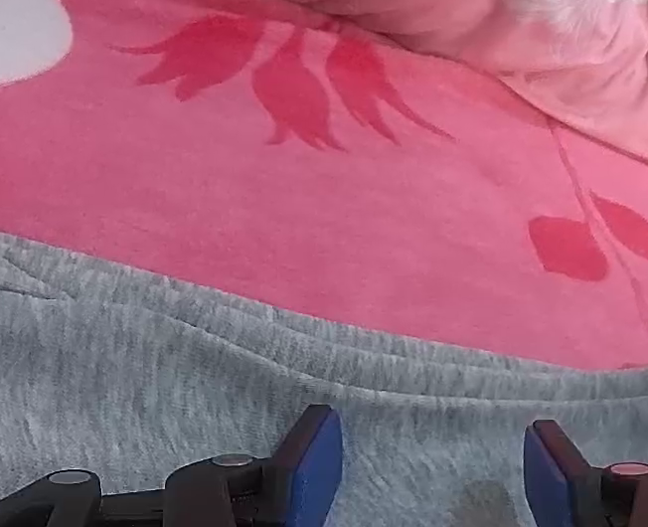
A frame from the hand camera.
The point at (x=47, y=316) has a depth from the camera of 137mm.
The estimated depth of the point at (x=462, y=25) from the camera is 358mm.
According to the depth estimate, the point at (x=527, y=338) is 238mm from the camera.
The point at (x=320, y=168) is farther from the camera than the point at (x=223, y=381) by 112mm.
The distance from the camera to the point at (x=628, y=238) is 336mm.
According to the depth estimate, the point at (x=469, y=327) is 229mm from the camera.
